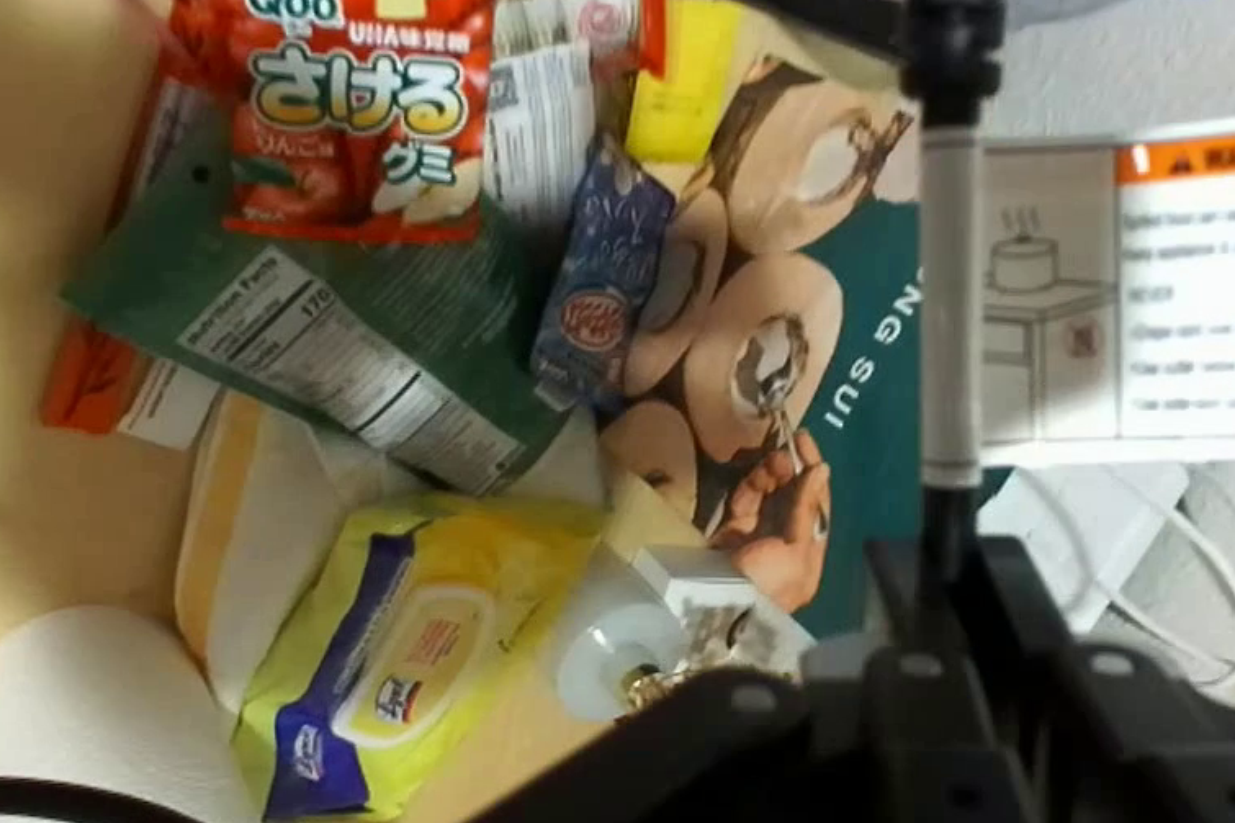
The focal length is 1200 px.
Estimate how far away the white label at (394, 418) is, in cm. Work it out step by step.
Physical size ~ 15.0 cm
Endpoints: (224, 291), (487, 488)
Size in pixels = sqrt((487 - 224)**2 + (488 - 291)**2) = 329 px
Distance = focal length * physical size / size in pixels = 1200 * 15.0 / 329 = 54.7 cm
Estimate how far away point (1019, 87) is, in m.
0.605
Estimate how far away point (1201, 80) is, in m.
0.541
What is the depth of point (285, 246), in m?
0.499
